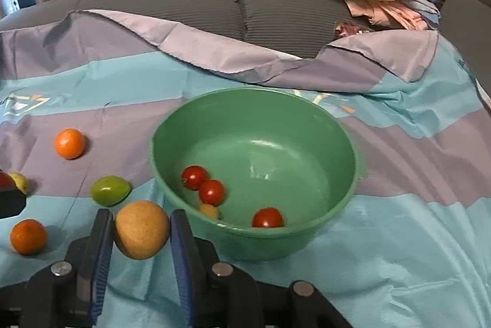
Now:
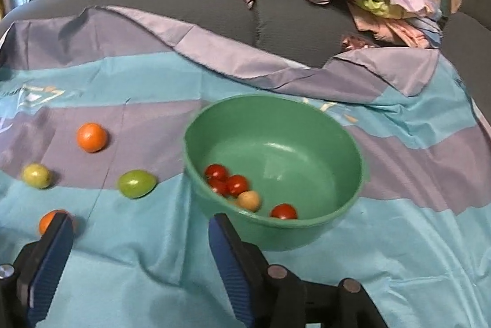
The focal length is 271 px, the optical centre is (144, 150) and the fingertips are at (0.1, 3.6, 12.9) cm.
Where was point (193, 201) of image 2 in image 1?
[165, 207]
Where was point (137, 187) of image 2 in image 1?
[109, 193]
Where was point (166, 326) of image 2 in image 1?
out of view
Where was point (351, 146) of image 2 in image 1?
[343, 139]
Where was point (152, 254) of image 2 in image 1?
[117, 265]
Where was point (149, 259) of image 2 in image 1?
[114, 271]
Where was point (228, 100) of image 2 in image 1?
[203, 96]
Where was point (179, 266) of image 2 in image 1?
[145, 278]
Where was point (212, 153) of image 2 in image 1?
[191, 154]
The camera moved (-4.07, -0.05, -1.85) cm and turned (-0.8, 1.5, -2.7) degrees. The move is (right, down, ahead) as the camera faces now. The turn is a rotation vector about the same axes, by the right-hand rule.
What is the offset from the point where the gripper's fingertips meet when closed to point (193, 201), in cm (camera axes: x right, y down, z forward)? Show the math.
In image 1: (165, 207)
Lens distortion: small
Without the rotation = (165, 207) rotated by (0.8, -1.5, 2.7) degrees = (155, 204)
Shift in x = 155 − 193 = -38 px
Pixels from centre = 155 − 144 = 11 px
Depth = (focal length × move right − pixels from centre × move ahead) ÷ shift = (271 × (-4.07) − 11 × (-1.85)) ÷ (-38) = (-1102.97 − (-20.35)) ÷ (-38) = -1082.62 ÷ (-38) = 28.5 cm
Right of the camera ≈ 5.3 cm
Down from the camera ≈ 5.5 cm
From the fingertips = (right, down, depth) − fingertips = (5.3, 5.5, 28.5) − (0.1, 3.6, 12.9) = (5.2, 1.9, 15.6) cm
If I closed now, would that point be between the fingertips? no
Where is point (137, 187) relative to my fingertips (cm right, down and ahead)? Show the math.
In image 1: (109, 193)
Lens distortion: small
Without the rotation = (109, 193) rotated by (0.8, -1.5, 2.7) degrees = (100, 187)
Shift in x = 100 − 137 = -37 px
Pixels from centre = 100 − 144 = -44 px
Depth = (focal length × move right − pixels from centre × move ahead) ÷ shift = (271 × (-4.07) − (-44) × (-1.85)) ÷ (-37) = (-1102.97 − 81.4) ÷ (-37) = -1184.37 ÷ (-37) = 32.0 cm
Right of the camera = (x − centre x) × depth ÷ focal length = (137 − 144) × 32.0 ÷ 271 = -0.8 cm
Down from the camera = (y − centre y) × depth ÷ focal length = (187 − 150) × 32.0 ÷ 271 = 4.4 cm
From the fingertips = (right, down, depth) − fingertips = (-0.8, 4.4, 32.0) − (0.1, 3.6, 12.9) = (-0.9, 0.8, 19.1) cm
If I closed now, would that point be between the fingertips? no
